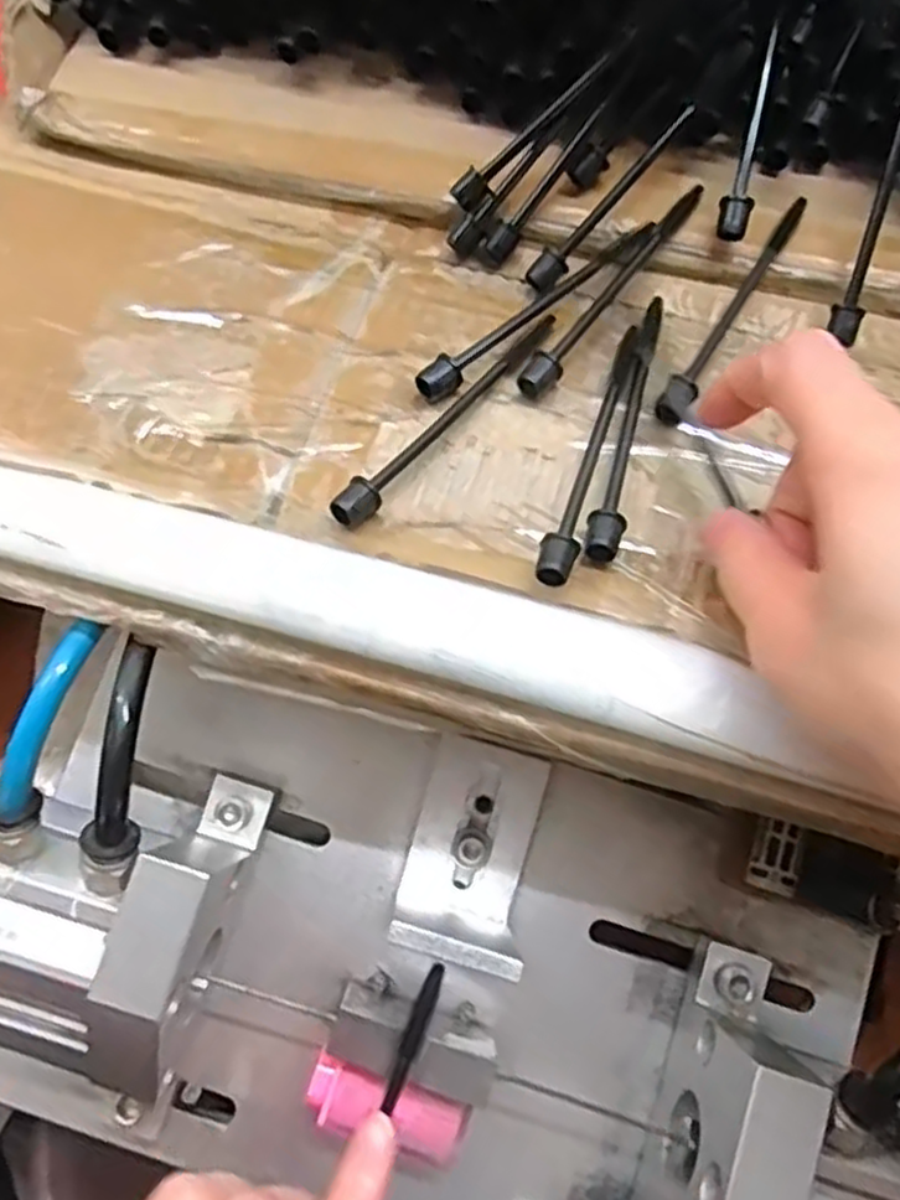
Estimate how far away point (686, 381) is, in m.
0.275
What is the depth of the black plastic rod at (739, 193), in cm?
28.4
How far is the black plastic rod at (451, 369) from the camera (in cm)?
27.8
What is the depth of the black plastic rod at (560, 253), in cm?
28.5
